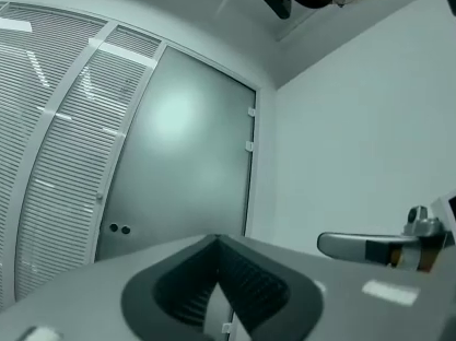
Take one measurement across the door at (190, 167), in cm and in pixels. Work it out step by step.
True span ≈ 78.9 cm
Opposite edges: (122, 150), (249, 182)
Span in pixels = √((249 − 122)² + (182 − 150)²) = 131 px
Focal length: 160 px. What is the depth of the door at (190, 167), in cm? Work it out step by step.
Depth = focal length × true span ÷ span in pixels = 160 × 78.9 ÷ 131 = 96.4 cm
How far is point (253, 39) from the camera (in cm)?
157.2
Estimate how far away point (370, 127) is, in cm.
71.0
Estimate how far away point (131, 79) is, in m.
0.862
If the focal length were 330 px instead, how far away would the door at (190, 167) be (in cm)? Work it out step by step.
Depth = focal length × true span ÷ span in pixels = 330 × 78.9 ÷ 131 = 198.8 cm
